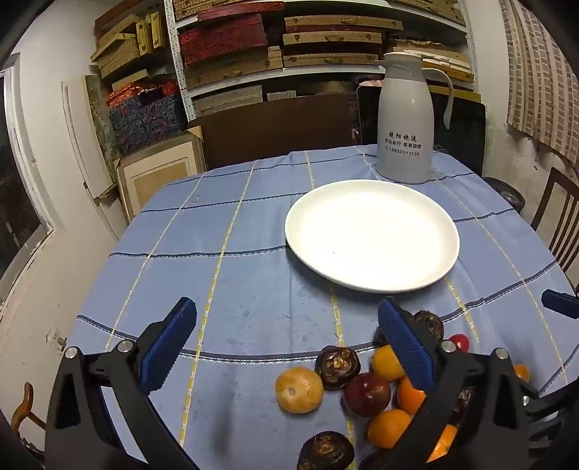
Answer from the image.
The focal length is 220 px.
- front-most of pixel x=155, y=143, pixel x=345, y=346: pixel x=345, y=346
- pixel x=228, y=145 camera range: 112.6 centimeters
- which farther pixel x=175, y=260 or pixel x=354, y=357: pixel x=175, y=260
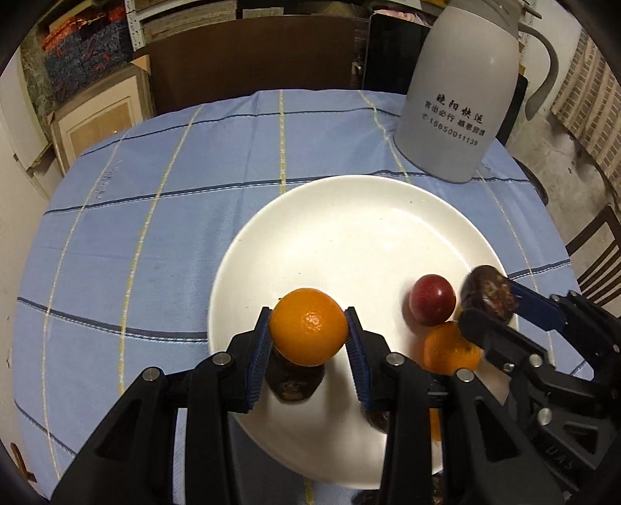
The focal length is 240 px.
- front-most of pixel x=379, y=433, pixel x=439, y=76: pixel x=379, y=433
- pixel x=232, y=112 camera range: 33.9 centimeters
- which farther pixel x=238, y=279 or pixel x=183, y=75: pixel x=183, y=75
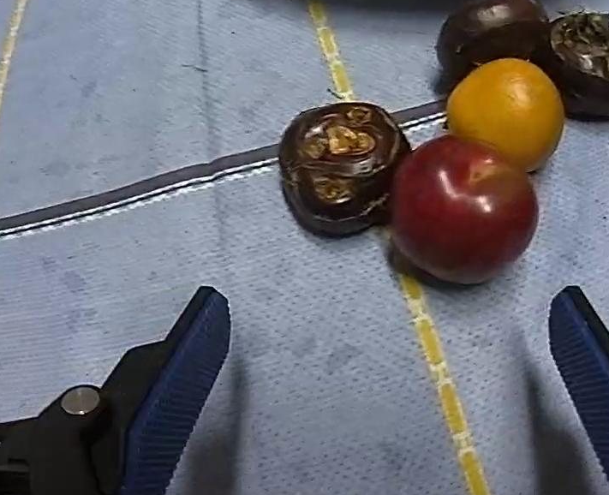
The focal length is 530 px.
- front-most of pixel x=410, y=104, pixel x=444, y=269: pixel x=444, y=269
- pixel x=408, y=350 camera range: 14.6 centimeters
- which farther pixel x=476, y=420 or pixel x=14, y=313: pixel x=14, y=313
